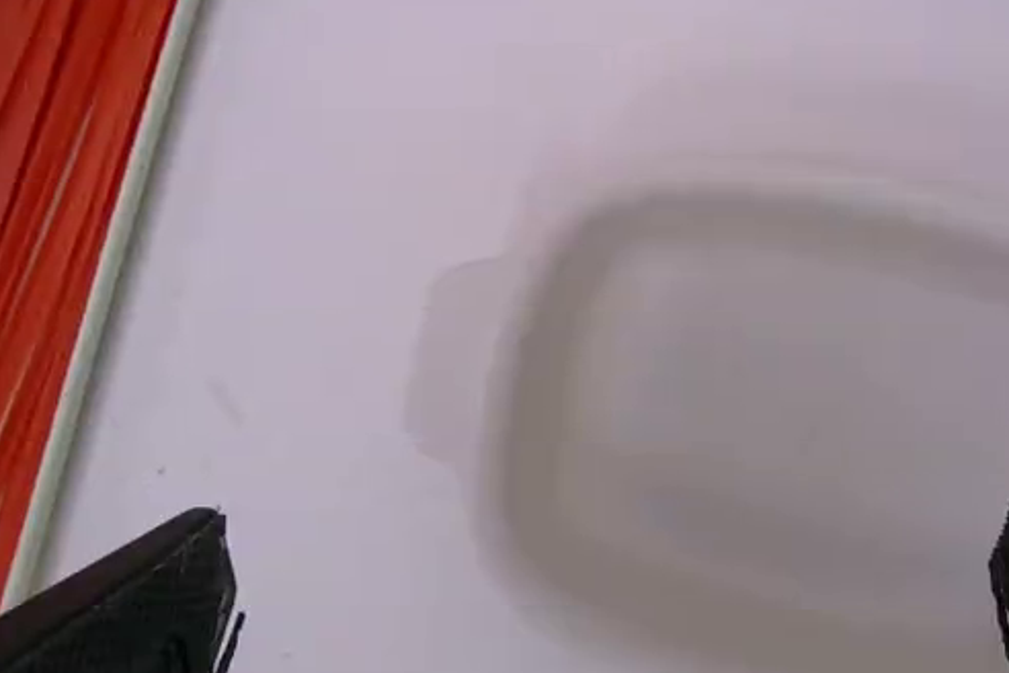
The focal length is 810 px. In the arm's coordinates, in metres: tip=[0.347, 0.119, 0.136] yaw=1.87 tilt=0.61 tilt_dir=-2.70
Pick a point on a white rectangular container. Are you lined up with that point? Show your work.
White rectangular container: pixel (817, 409)
Going straight down, the gripper lands at: (674, 437)
Error right in the picture: about 0.046 m
Error up in the picture: about 0.009 m
Picture right, in the arm's axes = (cos(yaw), sin(yaw)) = (cos(1.87), sin(1.87)) = (-0.295, 0.956)
Picture up, in the arm's axes = (-sin(yaw), cos(yaw)) = (-0.956, -0.295)
Move = error right * picture right + error up * picture up = 0.046 * (-0.295, 0.956) + 0.009 * (-0.956, -0.295) = (-0.022, 0.041) m
New position = tip + move = (0.347, 0.119) + (-0.022, 0.041) = (0.325, 0.160) m
Distance to move = sqrt((-0.022)^2 + 0.041^2) = 0.047 m
Lined up (within 0.02 m)? 0.047 >= 0.02, so no
